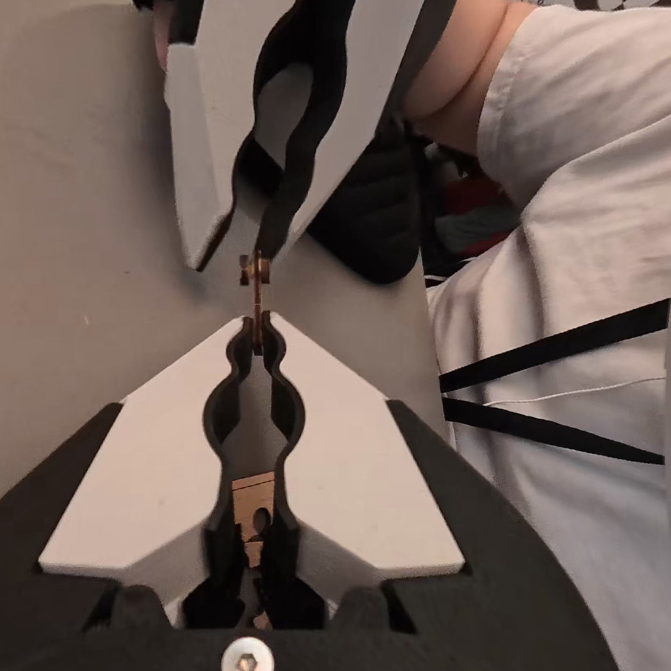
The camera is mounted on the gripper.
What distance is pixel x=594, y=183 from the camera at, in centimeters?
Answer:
Roughly 32.6 centimeters
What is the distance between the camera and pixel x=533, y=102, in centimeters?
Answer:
Roughly 34.5 centimeters
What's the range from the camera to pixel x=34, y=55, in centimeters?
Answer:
Roughly 13.4 centimeters
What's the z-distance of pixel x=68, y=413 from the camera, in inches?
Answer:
Roughly 4.5 inches
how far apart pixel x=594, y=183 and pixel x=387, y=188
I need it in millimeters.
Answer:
Roughly 144 millimeters
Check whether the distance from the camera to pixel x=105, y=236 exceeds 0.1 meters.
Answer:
Yes
